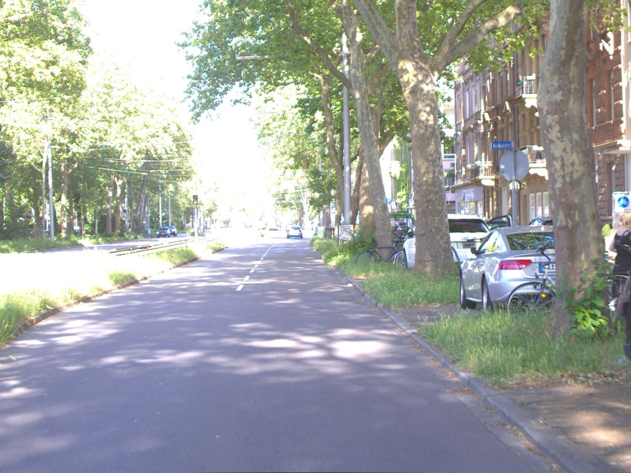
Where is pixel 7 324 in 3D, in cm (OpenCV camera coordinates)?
(-382, 108, 1670)

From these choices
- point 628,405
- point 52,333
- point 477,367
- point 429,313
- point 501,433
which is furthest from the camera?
point 429,313

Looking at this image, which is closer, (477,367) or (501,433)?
(501,433)

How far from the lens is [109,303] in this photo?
25.3 metres

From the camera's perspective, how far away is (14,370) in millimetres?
13886

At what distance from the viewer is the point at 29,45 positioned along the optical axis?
219 feet

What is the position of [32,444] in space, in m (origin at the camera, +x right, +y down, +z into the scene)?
(-1.93, 1.41, 9.20)

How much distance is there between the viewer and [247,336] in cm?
1803

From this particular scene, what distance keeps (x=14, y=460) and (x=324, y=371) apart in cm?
575

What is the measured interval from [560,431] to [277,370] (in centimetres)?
509

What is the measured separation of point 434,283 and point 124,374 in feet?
43.0

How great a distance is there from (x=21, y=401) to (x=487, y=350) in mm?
4478

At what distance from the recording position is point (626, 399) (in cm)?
1056

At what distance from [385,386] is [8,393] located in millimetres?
3375

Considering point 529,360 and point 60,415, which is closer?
point 60,415

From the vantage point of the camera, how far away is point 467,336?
49.9 ft

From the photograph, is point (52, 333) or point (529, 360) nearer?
point (529, 360)

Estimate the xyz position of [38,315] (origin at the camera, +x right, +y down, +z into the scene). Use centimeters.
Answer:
(-411, 116, 2002)

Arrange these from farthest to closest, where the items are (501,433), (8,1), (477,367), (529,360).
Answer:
(8,1) → (477,367) → (529,360) → (501,433)

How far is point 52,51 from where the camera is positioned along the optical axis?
67.4 m

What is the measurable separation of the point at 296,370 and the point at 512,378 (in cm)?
298

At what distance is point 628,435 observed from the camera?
353 inches

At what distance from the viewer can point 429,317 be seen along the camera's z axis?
812 inches
